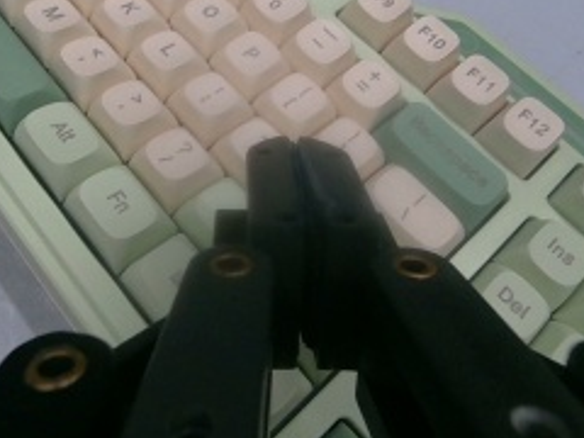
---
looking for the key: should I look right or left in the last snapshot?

left

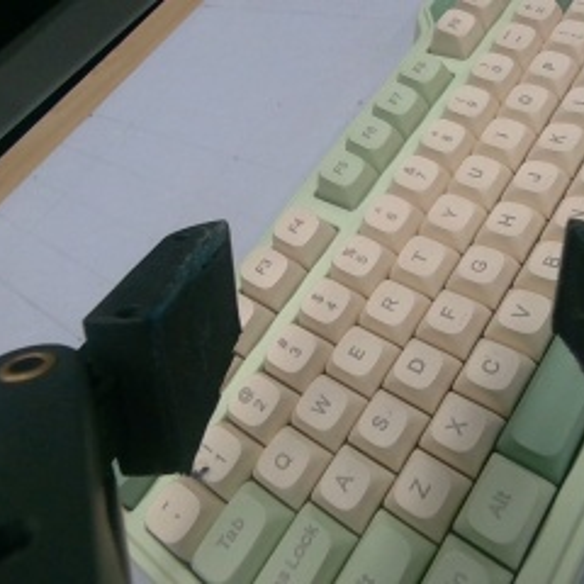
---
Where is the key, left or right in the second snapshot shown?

right

